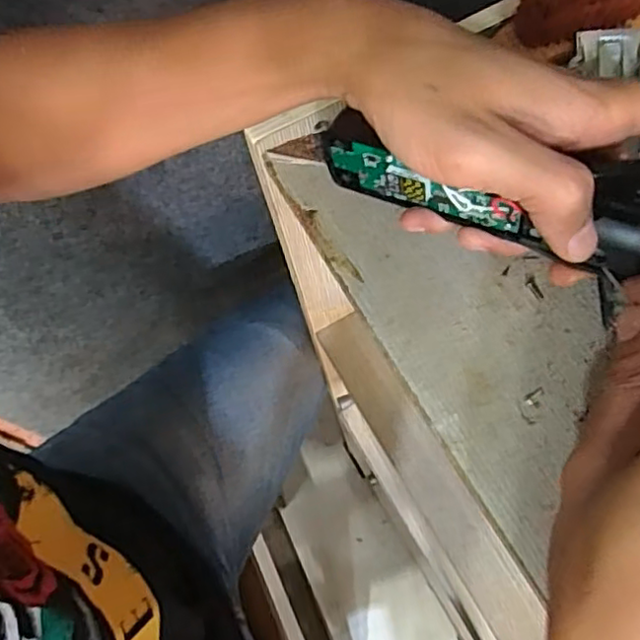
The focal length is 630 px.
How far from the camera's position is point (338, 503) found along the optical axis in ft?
3.66

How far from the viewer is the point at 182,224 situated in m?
0.74

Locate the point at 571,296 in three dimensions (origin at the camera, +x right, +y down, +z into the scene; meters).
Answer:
(0.113, -0.011, 0.278)

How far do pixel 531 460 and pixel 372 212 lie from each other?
13.3cm

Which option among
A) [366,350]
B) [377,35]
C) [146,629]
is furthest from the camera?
[366,350]

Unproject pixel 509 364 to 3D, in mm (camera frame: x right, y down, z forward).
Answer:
(82, 19, 271)

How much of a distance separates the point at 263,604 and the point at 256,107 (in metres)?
0.50

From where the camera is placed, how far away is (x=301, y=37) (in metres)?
0.23

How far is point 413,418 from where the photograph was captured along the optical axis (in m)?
0.54

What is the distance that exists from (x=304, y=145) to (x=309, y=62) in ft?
0.27

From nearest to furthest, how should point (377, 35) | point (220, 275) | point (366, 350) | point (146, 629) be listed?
point (377, 35)
point (146, 629)
point (366, 350)
point (220, 275)

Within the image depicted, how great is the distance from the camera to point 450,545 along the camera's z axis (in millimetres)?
500

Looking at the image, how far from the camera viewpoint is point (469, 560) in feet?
1.61

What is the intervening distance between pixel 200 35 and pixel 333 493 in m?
0.96

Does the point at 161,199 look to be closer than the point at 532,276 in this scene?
No

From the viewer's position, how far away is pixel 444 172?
21.2 cm

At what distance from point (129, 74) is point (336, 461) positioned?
943mm

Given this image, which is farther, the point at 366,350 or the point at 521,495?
the point at 366,350

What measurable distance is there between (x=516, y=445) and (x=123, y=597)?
22.5 centimetres

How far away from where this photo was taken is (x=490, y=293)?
0.930 ft

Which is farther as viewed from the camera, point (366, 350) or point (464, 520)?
point (366, 350)

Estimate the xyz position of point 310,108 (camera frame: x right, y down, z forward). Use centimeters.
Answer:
(-0.5, -10.7, 31.2)

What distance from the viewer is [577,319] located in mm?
274
